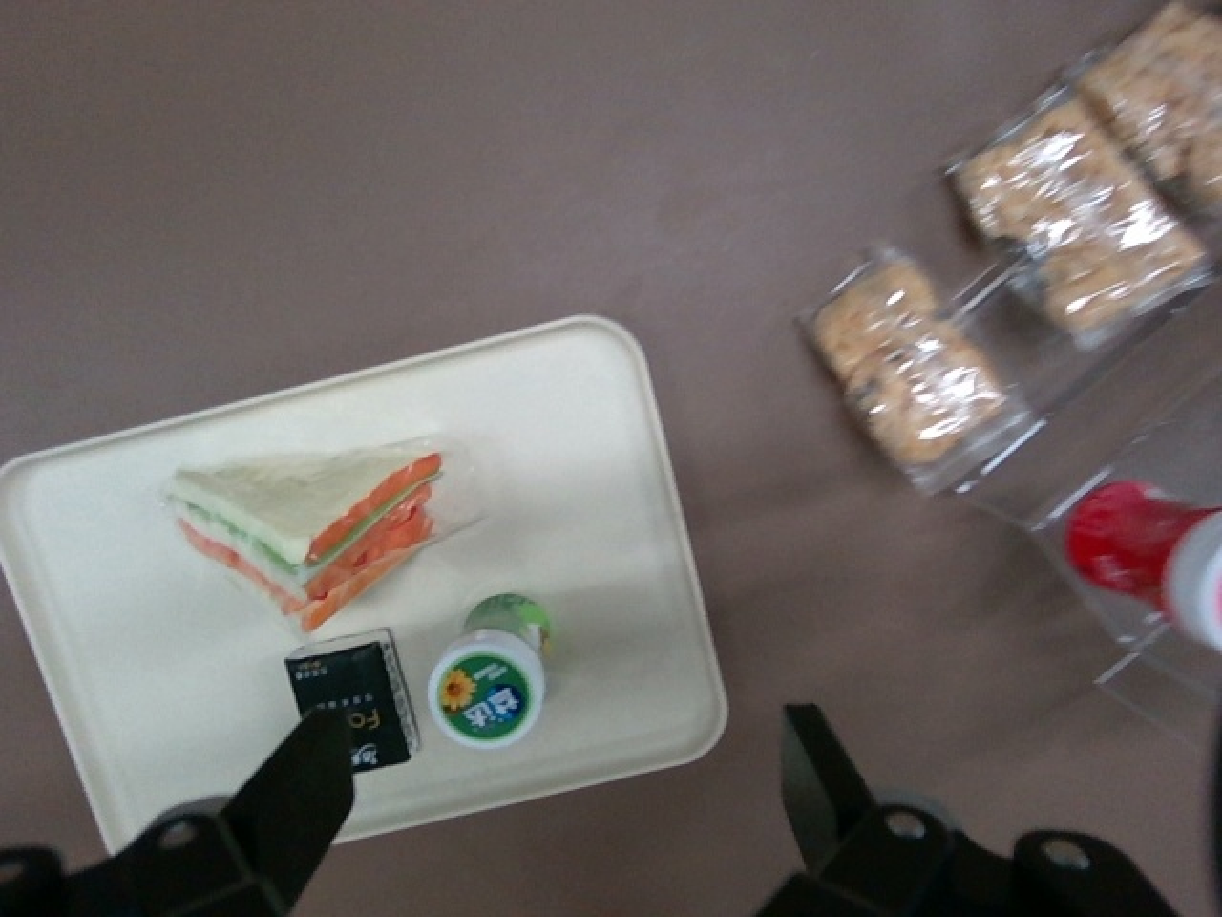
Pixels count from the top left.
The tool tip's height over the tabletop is 27.1 cm.
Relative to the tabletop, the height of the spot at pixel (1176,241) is 5.8 cm.
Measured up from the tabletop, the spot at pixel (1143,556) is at 13.7 cm.
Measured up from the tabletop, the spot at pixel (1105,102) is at 2.5 cm.
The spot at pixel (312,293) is 0.0 cm above the tabletop.
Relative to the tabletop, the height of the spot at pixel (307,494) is 6.3 cm.
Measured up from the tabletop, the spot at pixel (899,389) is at 5.1 cm.
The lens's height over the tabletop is 41.8 cm.
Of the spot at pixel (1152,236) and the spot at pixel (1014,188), the spot at pixel (1014,188) is lower.
